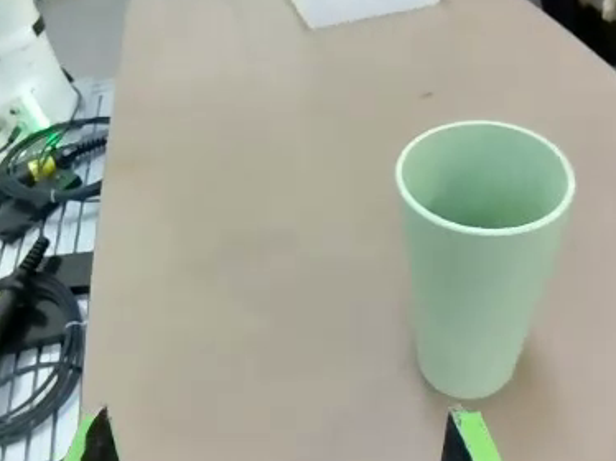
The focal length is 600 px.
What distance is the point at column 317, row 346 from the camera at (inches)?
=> Approximately 16.3in
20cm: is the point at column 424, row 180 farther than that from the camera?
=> Yep
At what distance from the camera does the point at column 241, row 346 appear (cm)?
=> Approximately 42.3cm
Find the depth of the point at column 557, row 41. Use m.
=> Approximately 0.688m
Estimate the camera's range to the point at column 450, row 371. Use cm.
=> Approximately 35.2cm
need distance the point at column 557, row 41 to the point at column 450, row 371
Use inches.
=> Approximately 20.5in
